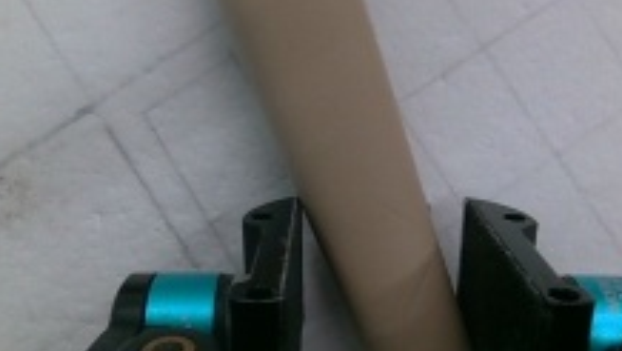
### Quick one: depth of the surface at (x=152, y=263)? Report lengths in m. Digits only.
0.109

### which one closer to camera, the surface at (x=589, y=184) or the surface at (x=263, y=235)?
surface at (x=263, y=235)

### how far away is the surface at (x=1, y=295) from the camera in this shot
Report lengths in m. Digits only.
0.108

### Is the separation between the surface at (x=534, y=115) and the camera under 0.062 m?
no

